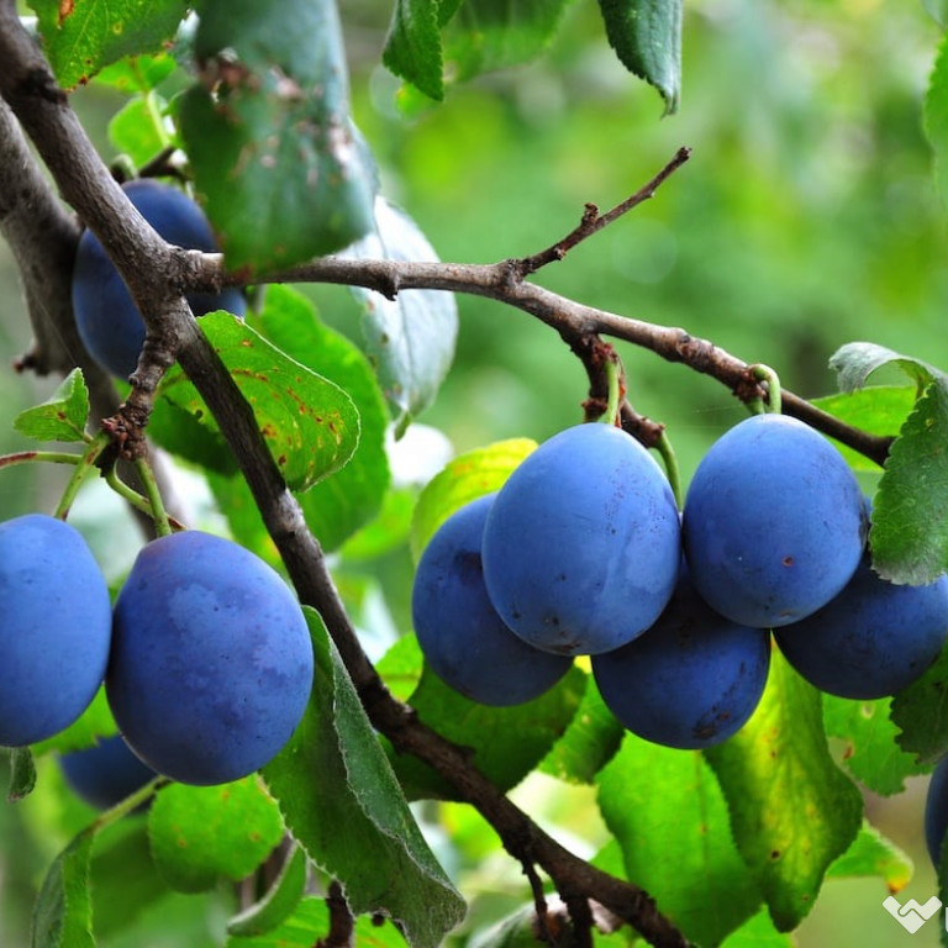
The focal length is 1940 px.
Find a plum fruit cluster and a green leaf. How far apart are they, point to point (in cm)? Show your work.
Plum fruit cluster: at (670, 582), depth ≈ 32.2 cm
Green leaf: at (786, 795), depth ≈ 37.3 cm
Gap in the image plane ≈ 5.1 cm
Depth gap = 37.3 − 32.2 = 5.1 cm
Total distance = √(gap in the image plane² + depth gap²) = √(5.1² + 5.1²) = 7.2 cm
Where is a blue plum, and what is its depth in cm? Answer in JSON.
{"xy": [206, 661], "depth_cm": 29.8}
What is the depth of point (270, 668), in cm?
30.1
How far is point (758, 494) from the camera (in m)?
0.319
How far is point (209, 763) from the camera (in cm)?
30.2
